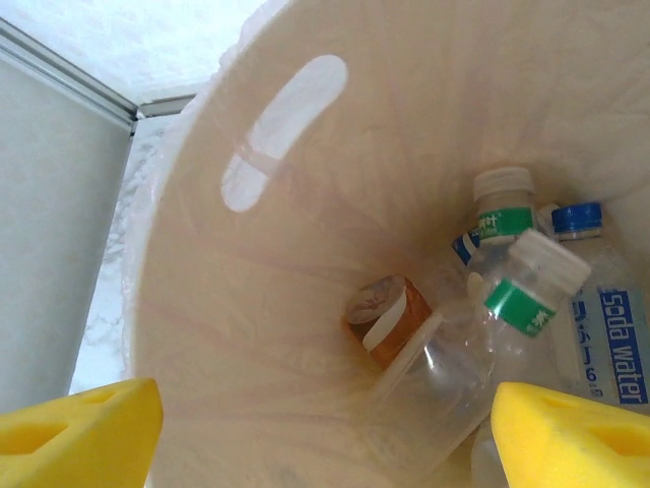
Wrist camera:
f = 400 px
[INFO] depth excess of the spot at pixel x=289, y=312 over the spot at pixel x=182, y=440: 9.3 cm
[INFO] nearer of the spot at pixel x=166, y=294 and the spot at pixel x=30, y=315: the spot at pixel x=166, y=294
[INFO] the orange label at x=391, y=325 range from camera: 27.5 cm
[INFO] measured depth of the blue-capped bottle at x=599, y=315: 27.6 cm
